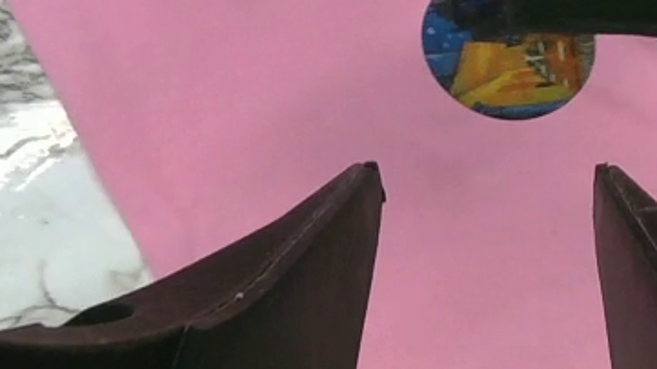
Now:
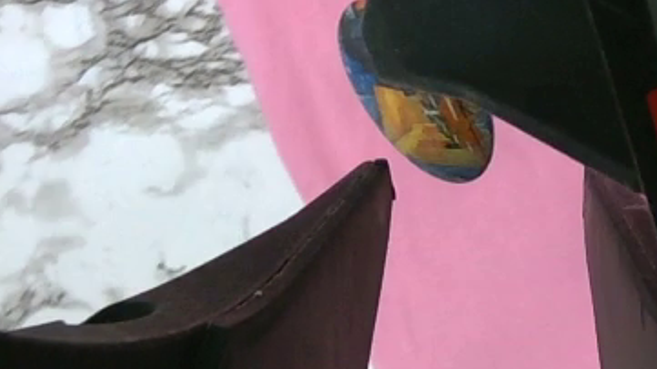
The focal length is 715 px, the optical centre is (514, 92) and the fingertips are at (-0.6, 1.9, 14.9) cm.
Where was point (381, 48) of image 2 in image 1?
[532, 4]
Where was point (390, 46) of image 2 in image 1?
[546, 2]
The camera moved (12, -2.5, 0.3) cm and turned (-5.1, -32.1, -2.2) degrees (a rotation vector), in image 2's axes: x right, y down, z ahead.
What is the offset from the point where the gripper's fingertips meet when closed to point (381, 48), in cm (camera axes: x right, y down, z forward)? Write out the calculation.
Same point in image 1: (532, 4)
Lens distortion: small
With the camera's turn undone = (532, 4) rotated by (5.1, 32.1, 2.2) degrees = (999, -78)
Shift in x = 999 - 381 = 618 px
Pixels from centre = 999 - 514 = 485 px
Depth = (focal length · move right - pixels from centre · move ahead) / shift = (715 · 12 - 485 · 0.3) / 618 = (8580 - 145.5) / 618 = 8434.5 / 618 = 13.6 cm
Right of the camera = (x - centre x) · depth / focal length = (381 - 514) · 13.6 / 715 = -2.5 cm
Down from the camera = (y - centre y) · depth / focal length = (48 - 92) · 13.6 / 715 = -0.8 cm
From the fingertips = (right, down, depth) - fingertips = (-2.5, -0.8, 13.6) - (-0.6, 1.9, 14.9) = (-1.9, -2.7, -1.3) cm
Would the fingertips close on that exact spot? no
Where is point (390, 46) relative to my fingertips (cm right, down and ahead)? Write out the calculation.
Same point in image 1: (546, 2)
Lens distortion: small
With the camera's turn undone = (546, 2) rotated by (5.1, 32.1, 2.2) degrees = (1020, -82)
Shift in x = 1020 - 390 = 630 px
Pixels from centre = 1020 - 514 = 506 px
Depth = (focal length · move right - pixels from centre · move ahead) / shift = (715 · 12 - 506 · 0.3) / 630 = (8580 - 151.8) / 630 = 8428.2 / 630 = 13.4 cm
Right of the camera = (x - centre x) · depth / focal length = (390 - 514) · 13.4 / 715 = -2.3 cm
Down from the camera = (y - centre y) · depth / focal length = (46 - 92) · 13.4 / 715 = -0.9 cm
From the fingertips = (right, down, depth) - fingertips = (-2.3, -0.9, 13.4) - (-0.6, 1.9, 14.9) = (-1.7, -2.8, -1.5) cm
Would the fingertips close on that exact spot? no
